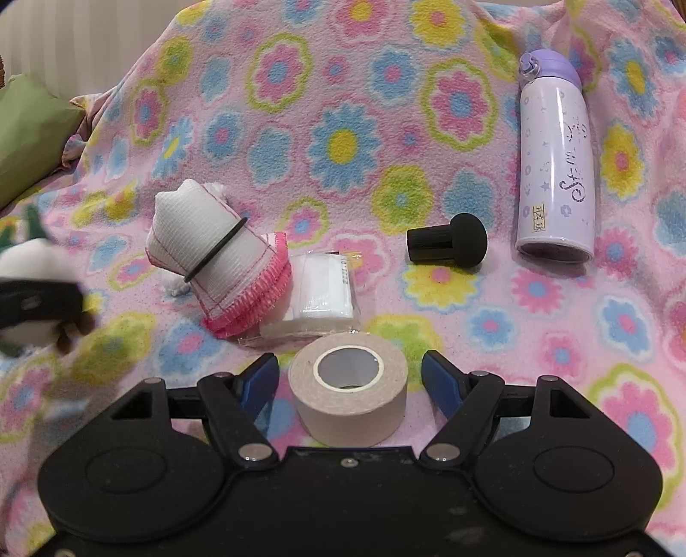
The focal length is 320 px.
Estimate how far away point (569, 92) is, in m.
0.180
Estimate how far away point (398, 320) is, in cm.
18.2
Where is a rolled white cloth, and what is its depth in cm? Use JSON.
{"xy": [195, 227], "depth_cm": 13.1}
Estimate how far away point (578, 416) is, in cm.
6.6
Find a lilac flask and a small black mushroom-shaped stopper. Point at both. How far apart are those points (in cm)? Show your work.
Lilac flask: pixel (555, 159), depth ≈ 18.4 cm
Small black mushroom-shaped stopper: pixel (446, 244), depth ≈ 21.0 cm
Gap in the image plane ≈ 10.4 cm
Depth gap = 21.0 - 18.4 = 2.6 cm
Straight-line distance = √(gap in the image plane² + depth gap²) = √(10.4² + 2.6²) = 10.7 cm
